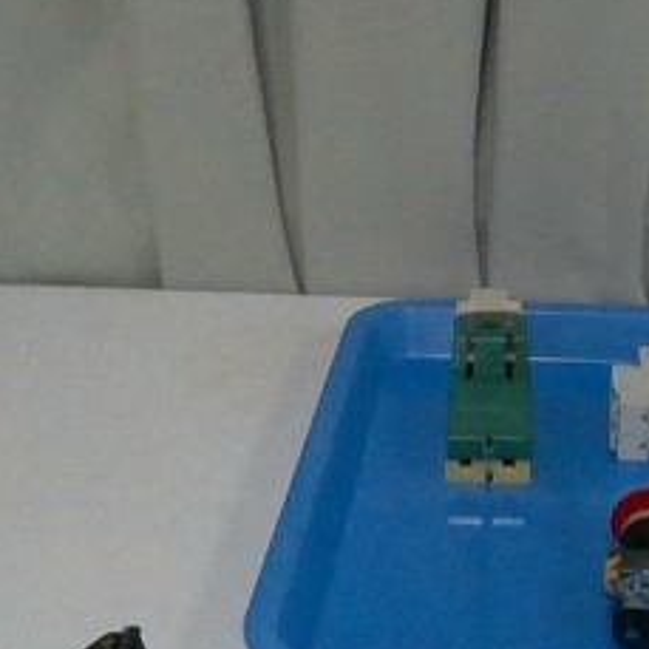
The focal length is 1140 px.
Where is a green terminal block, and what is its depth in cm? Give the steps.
Pixel: (488, 367)
Opposite edges: (452, 386), (528, 386)
Span in pixels = 528 − 452 = 76 px
True span ≈ 4.0 cm
Distance from the camera = focal length × true span / span in pixels = 1140 × 4.0 / 76 = 60.0 cm
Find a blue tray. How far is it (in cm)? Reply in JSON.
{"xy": [409, 585], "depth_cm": 50.4}
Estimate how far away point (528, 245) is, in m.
0.721
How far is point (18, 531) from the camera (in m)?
0.540
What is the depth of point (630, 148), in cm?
67.7
